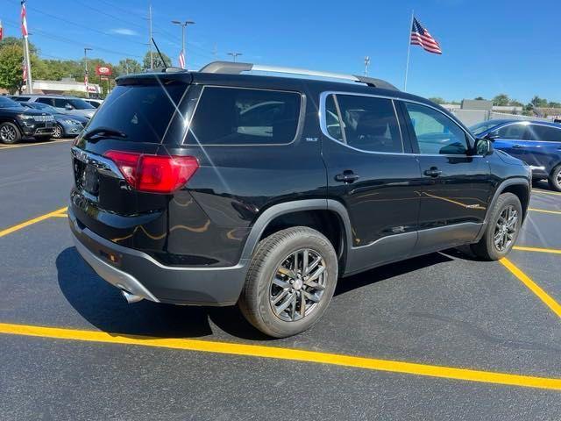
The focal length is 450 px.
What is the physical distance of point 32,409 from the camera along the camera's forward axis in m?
2.44

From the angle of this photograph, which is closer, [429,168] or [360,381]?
[360,381]

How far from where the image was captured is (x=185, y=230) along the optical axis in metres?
2.65

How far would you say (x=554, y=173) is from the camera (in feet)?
36.1

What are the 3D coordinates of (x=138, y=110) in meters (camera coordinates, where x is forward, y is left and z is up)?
(2.94, 0.93, 0.66)

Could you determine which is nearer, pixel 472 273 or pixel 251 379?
pixel 251 379

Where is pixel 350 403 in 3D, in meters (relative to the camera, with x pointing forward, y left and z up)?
(2.61, -0.41, -1.12)

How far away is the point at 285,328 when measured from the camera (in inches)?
127

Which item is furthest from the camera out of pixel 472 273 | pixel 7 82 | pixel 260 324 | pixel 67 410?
pixel 7 82

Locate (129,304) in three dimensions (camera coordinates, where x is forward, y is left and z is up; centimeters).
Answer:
(372, 126, -78)

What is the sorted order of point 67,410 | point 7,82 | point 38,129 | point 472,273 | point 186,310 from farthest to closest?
point 7,82, point 38,129, point 472,273, point 186,310, point 67,410

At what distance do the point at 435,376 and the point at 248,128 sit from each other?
202 centimetres

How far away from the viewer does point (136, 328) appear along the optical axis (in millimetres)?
3355

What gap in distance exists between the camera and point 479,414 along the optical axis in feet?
8.37

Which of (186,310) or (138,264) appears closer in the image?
(138,264)

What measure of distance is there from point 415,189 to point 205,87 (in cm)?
204

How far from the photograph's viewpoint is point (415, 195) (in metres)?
3.87

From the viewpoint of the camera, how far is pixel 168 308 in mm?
3732

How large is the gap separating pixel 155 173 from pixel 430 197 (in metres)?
2.52

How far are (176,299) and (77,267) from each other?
6.91 feet

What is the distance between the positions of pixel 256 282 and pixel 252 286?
0.04 meters

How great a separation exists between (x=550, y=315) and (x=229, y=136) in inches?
124

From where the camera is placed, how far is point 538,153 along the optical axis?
36.0 feet
